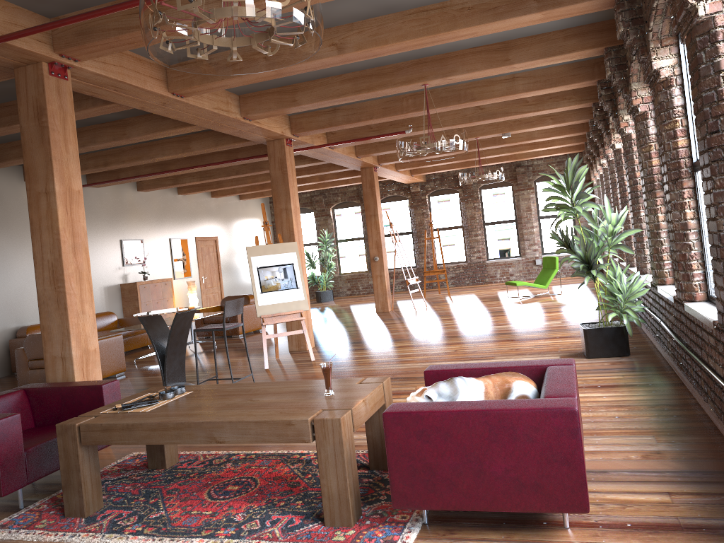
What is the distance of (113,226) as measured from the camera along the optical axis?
12.5 metres

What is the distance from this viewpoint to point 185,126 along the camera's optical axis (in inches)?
310

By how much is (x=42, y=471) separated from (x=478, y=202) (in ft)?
48.3

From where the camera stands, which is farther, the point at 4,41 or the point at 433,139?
the point at 433,139

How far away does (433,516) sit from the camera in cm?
310

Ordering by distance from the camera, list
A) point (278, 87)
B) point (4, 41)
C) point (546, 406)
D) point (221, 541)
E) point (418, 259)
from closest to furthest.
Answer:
point (546, 406), point (221, 541), point (4, 41), point (278, 87), point (418, 259)

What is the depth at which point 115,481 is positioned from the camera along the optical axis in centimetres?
411

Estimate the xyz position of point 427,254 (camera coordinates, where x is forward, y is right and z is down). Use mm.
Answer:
(17838, 1863, 331)

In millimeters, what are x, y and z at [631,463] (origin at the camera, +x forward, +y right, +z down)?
(3502, 1508, 1235)

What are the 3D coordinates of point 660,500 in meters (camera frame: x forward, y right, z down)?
(3.01, 1.43, 1.24)

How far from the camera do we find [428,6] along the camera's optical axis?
5400mm

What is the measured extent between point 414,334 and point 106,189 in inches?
277

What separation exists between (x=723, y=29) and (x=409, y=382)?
4.09 meters

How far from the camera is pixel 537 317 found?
9819 mm

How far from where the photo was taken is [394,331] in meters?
10.1

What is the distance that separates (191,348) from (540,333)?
5813 mm

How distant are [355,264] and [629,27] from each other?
14.1 meters

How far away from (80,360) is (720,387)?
4.54 m

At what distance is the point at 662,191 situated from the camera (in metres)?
6.09

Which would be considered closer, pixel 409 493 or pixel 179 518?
pixel 409 493

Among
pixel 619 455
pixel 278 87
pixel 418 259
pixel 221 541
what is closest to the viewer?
pixel 221 541

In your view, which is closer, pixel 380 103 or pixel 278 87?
pixel 278 87

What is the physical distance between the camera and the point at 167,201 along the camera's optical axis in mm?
14317
